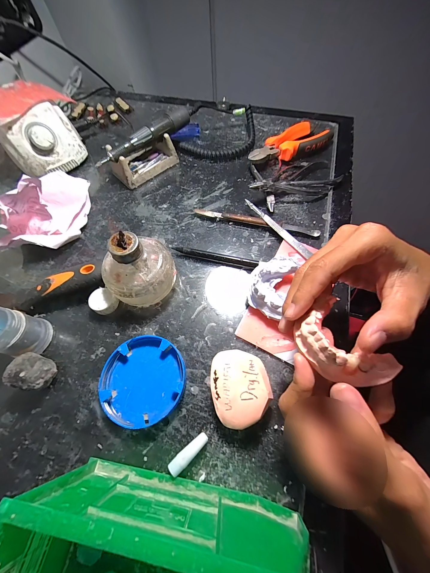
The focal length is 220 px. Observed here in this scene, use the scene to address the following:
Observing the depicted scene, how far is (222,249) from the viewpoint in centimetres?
29.0

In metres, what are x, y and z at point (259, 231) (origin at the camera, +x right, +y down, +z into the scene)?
(0.062, -0.076, 0.299)

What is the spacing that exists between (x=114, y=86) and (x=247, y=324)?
68.5 cm

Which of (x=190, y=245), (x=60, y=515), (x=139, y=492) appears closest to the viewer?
(x=60, y=515)

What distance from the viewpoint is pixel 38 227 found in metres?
0.278

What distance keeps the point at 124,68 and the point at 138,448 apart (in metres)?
0.734

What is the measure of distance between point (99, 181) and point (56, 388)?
31.4 cm

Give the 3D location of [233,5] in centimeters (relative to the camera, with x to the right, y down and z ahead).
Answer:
(4.1, -61.0, 46.9)

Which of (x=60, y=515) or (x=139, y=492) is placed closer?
(x=60, y=515)

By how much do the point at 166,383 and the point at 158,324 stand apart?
6.4 centimetres

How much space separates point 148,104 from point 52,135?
24.2cm

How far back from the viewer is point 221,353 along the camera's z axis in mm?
210

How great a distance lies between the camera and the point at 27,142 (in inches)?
12.54

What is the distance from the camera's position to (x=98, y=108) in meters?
0.450

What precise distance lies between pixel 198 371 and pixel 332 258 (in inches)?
6.40

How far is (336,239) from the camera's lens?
0.541ft

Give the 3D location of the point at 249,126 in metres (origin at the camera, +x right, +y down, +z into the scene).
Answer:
(0.062, -0.289, 0.390)

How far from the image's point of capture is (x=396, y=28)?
1.569 ft

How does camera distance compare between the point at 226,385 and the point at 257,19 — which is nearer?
the point at 226,385

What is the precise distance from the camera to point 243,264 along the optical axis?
270mm

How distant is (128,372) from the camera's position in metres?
0.220

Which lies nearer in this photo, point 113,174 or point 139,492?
point 139,492

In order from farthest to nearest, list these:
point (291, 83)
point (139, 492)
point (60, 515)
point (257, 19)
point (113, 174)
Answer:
point (291, 83)
point (257, 19)
point (113, 174)
point (139, 492)
point (60, 515)
